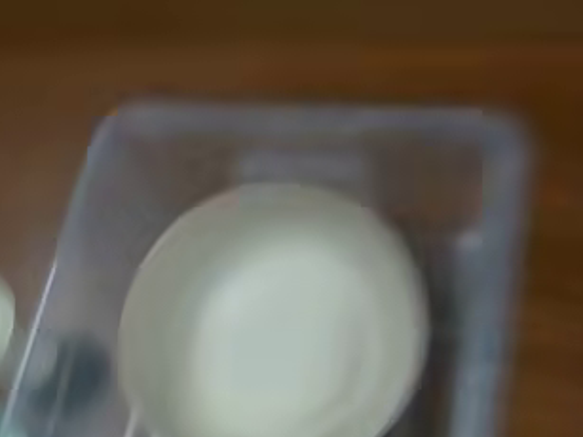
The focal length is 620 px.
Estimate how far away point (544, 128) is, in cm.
46.6
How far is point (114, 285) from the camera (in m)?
0.447
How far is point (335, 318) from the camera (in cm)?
42.7
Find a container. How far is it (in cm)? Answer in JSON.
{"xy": [490, 346], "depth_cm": 32.5}
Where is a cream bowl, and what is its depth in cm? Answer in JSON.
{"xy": [276, 331], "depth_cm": 43.9}
